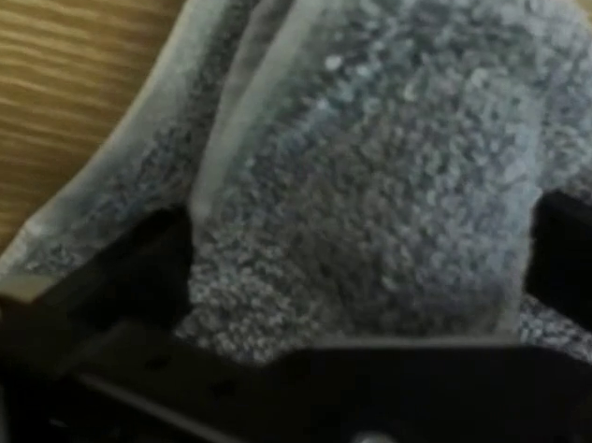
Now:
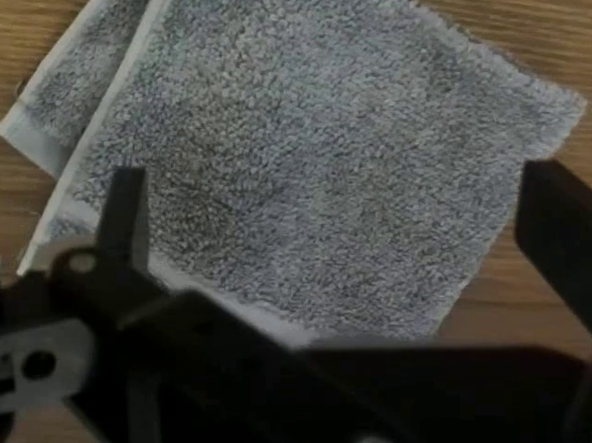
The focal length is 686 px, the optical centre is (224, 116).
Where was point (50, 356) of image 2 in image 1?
on the gripper
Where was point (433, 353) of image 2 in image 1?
on the gripper
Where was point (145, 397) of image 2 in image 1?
on the gripper
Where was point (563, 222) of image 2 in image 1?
on the gripper
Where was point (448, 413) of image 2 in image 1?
on the gripper
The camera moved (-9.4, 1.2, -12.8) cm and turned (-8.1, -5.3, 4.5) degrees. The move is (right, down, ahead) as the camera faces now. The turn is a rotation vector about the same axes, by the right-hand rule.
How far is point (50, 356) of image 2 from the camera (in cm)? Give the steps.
In image 1: it moves with the camera, so can't triangulate
Depth by eye ≈ 10.5 cm
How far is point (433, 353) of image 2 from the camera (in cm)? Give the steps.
In image 1: it moves with the camera, so can't triangulate
Depth by eye ≈ 9.4 cm
